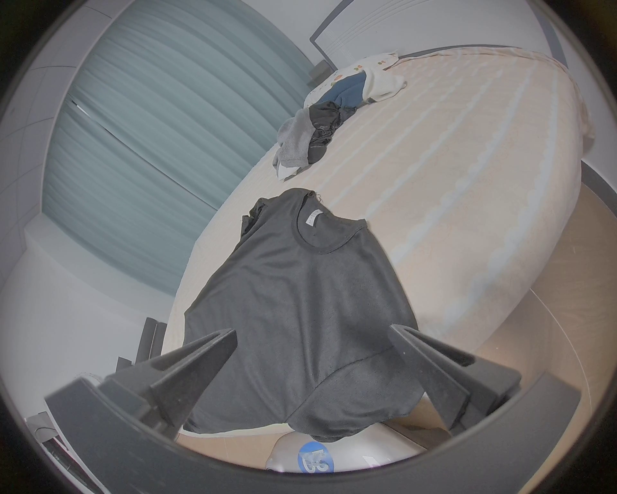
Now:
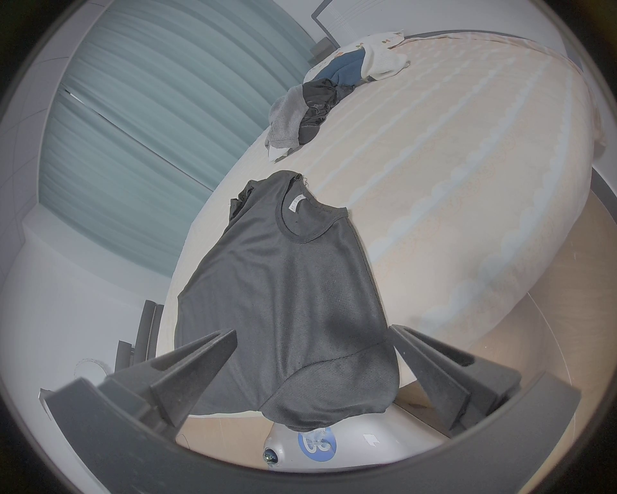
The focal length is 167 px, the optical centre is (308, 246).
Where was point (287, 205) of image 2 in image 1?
[303, 219]
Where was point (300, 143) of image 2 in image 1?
[309, 162]
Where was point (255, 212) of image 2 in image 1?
[269, 228]
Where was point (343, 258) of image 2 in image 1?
[367, 264]
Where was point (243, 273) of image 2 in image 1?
[260, 287]
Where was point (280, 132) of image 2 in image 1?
[291, 152]
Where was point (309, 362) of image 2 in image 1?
[343, 364]
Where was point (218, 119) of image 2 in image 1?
[222, 140]
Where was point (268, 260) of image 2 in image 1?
[288, 272]
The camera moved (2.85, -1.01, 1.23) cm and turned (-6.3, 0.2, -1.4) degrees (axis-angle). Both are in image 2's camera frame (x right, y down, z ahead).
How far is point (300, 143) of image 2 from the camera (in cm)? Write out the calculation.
Match in image 1: (309, 162)
Lens distortion: too large to triangulate
Estimated depth ≈ 39.0 cm
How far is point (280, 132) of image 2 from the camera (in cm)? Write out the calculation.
Match in image 1: (291, 152)
Lens distortion: too large to triangulate
Estimated depth ≈ 35.8 cm
